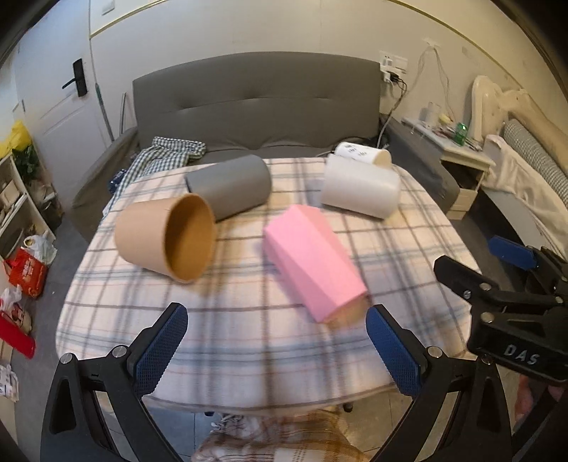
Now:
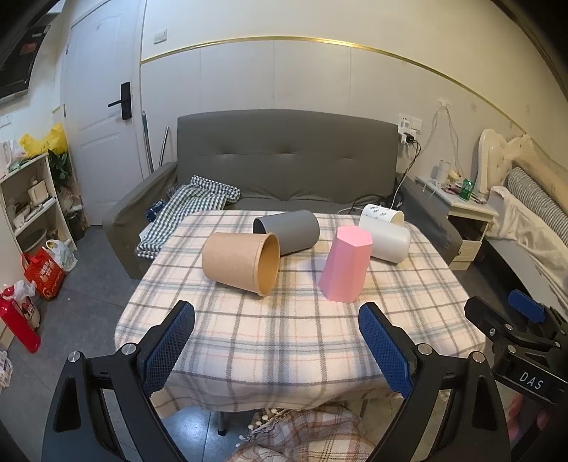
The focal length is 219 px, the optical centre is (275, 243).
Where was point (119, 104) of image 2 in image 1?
[73, 82]
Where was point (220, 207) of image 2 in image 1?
[181, 165]
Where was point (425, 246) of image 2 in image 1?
[420, 196]
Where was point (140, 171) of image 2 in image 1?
[103, 144]
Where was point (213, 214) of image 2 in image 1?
[155, 177]
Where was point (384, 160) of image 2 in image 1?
[366, 99]
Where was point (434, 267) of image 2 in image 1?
[433, 223]
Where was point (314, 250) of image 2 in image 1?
[269, 206]
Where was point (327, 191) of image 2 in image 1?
[302, 135]
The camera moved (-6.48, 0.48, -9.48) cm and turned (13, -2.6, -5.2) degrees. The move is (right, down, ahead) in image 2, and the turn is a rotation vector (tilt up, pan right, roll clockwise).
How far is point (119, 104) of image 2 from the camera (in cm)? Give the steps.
Match in image 1: (73, 82)
Lens distortion: too large to triangulate
Depth by eye ~ 91.3 cm
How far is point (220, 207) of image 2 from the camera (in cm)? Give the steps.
Match in image 1: (181, 165)
Lens distortion: too large to triangulate
Depth by eye ~ 88.8 cm
